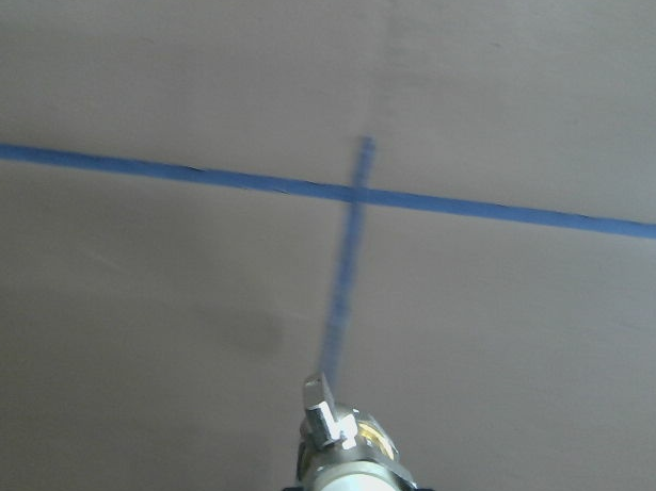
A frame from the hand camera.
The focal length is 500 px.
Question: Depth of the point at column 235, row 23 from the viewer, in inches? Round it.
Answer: The camera is 12 in from the point at column 235, row 23.

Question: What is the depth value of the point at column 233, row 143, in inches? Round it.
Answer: 12 in.

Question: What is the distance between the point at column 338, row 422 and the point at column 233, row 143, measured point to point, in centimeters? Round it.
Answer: 19 cm

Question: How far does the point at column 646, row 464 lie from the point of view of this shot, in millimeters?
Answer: Somewhere near 318 mm.

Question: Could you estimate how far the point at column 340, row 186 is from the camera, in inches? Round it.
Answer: It's about 12 in away.

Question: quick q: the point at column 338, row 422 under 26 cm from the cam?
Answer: yes

